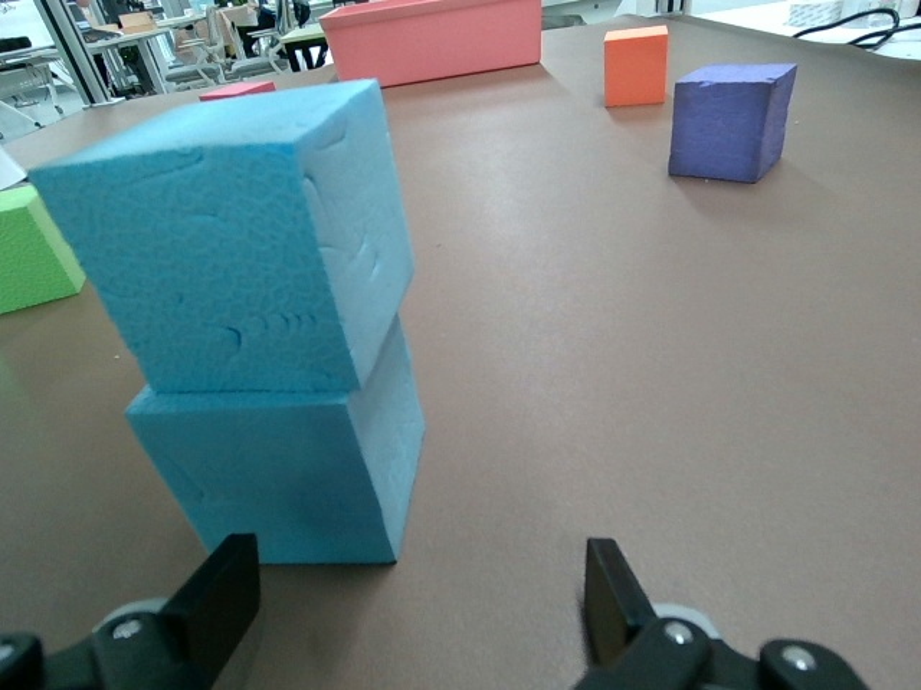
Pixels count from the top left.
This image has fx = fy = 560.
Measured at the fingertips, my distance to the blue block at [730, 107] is 33.1 cm.
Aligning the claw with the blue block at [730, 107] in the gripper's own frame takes 18.0 cm right and 18.8 cm up.
